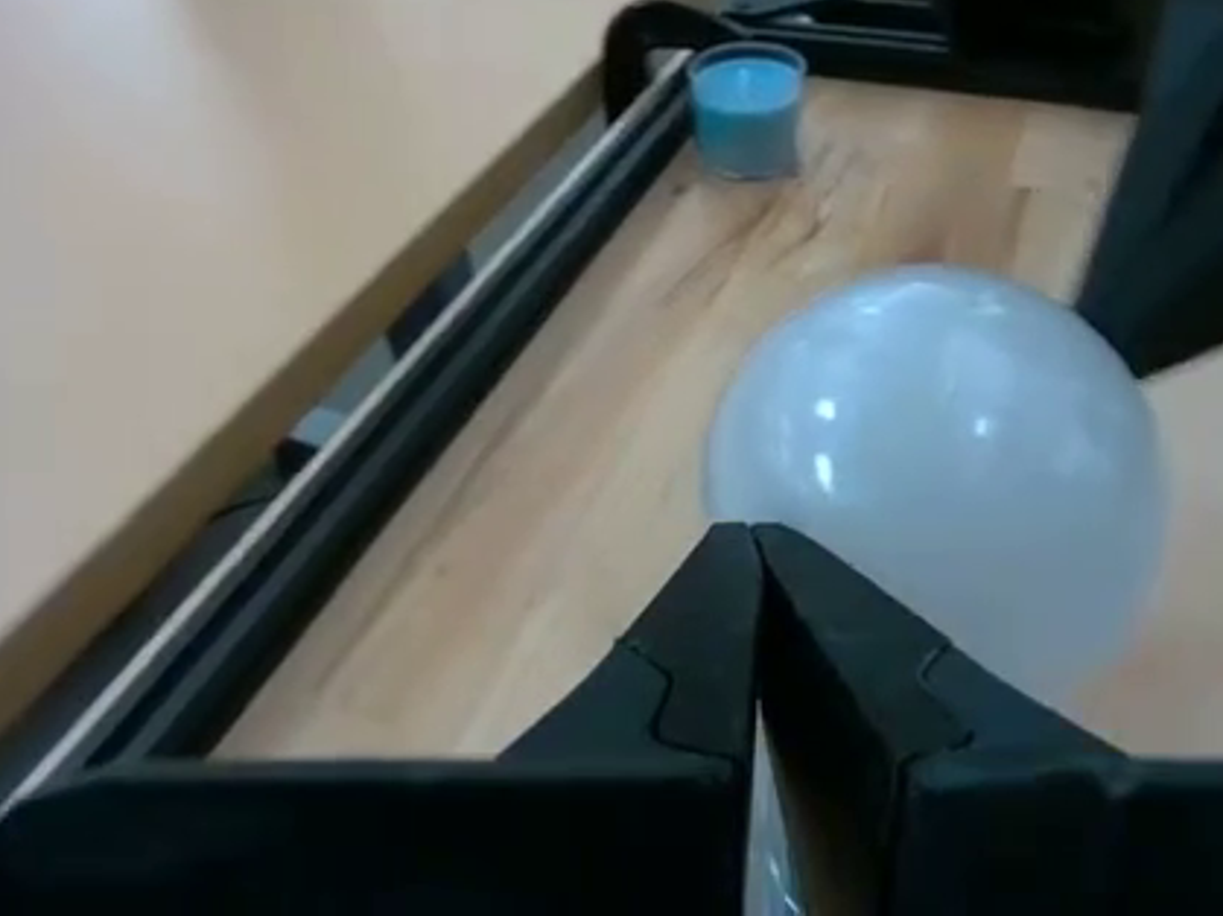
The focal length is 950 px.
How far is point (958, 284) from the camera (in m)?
0.127
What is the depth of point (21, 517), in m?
0.298
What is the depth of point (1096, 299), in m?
0.123
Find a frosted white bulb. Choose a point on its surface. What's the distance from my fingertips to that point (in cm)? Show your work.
Where the fingertips would meet: at (758, 564), depth ≈ 11.0 cm
Frosted white bulb: at (932, 433), depth ≈ 11.4 cm
Ahead = object depth - fingertip depth = 11.4 - 11.0 = 0.4 cm
Right of the fingertips ≈ 2.1 cm
Down from the fingertips ≈ -1.5 cm
Straight-line distance = √(ahead² + right² + down²) = √(0.4² + 2.1² + (-1.5)²) = 2.6 cm
